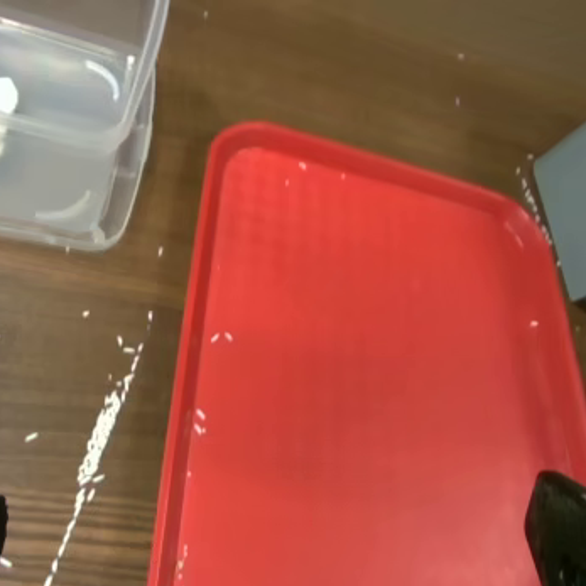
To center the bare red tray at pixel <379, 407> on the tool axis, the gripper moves 7.5cm to the right and 14.7cm down.
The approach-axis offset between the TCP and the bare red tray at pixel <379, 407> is 22.4cm.
